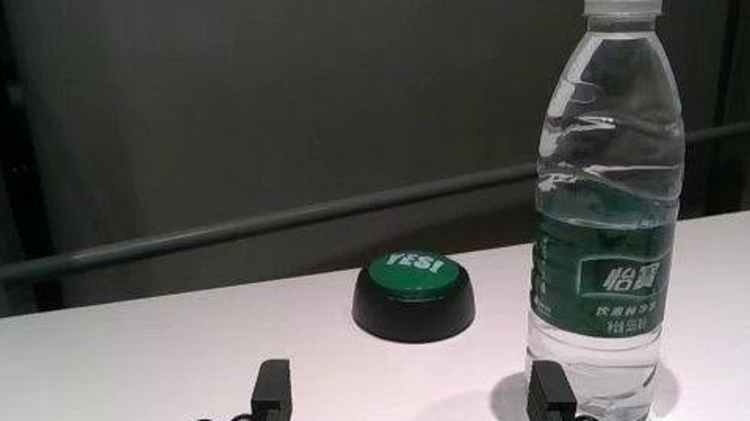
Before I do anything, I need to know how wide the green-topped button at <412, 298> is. 0.079 m.
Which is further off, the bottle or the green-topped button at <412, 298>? The green-topped button.
